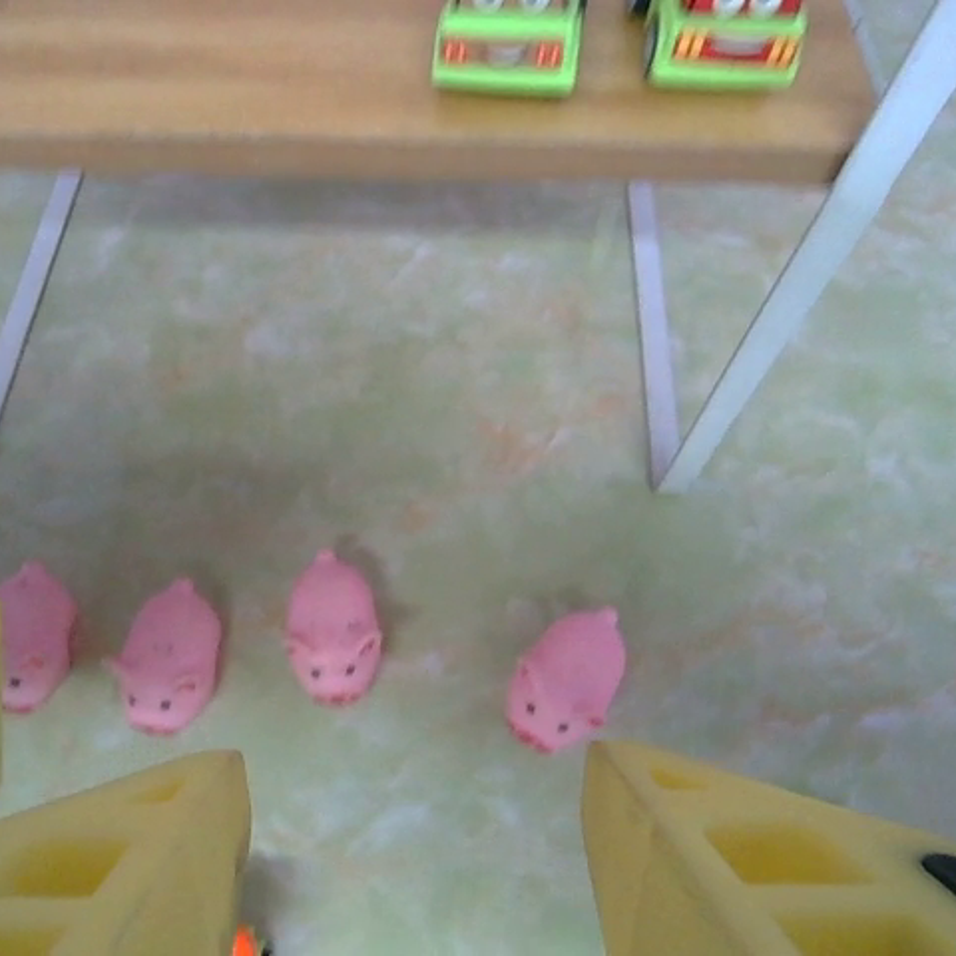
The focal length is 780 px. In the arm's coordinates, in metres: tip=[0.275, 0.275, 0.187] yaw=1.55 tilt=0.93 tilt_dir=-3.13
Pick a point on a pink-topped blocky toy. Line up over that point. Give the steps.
Pink-topped blocky toy: pixel (566, 678)
Where the gripper would land: (442, 853)
Error right in the picture ≈ 0.042 m
Error up in the picture ≈ 0.049 m
Picture right, in the arm's axes = (cos(yaw), sin(yaw)) = (cos(1.55), sin(1.55)) = (0.021, 1.000)
Picture up, in the arm's axes = (-sin(yaw), cos(yaw)) = (-1.000, 0.021)
Move = error right × picture right + error up × picture up = 0.042 × (0.021, 1.000) + 0.049 × (-1.000, 0.021) = (-0.048, 0.043) m
New position = tip + move = (0.275, 0.275) + (-0.048, 0.043) = (0.227, 0.318) m
Distance to move = √((-0.048)² + 0.043²) = 0.064 m
Lined up before the move (within 0.02 m)? 0.064 ≥ 0.02, so no
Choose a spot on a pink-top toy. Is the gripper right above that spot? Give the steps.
Pink-top toy: pixel (168, 662)
Where the gripper would land: (442, 853)
Error right in the picture ≈ -0.086 m
Error up in the picture ≈ 0.056 m
Picture right, in the arm's axes = (cos(yaw), sin(yaw)) = (cos(1.55), sin(1.55)) = (0.021, 1.000)
Picture up, in the arm's axes = (-sin(yaw), cos(yaw)) = (-1.000, 0.021)
Move = error right × picture right + error up × picture up = -0.086 × (0.021, 1.000) + 0.056 × (-1.000, 0.021) = (-0.058, -0.085) m
New position = tip + move = (0.275, 0.275) + (-0.058, -0.085) = (0.217, 0.190) m
Distance to move = √((-0.058)² + (-0.085)²) = 0.103 m
Lined up (within 0.02 m)? 0.103 ≥ 0.02, so no
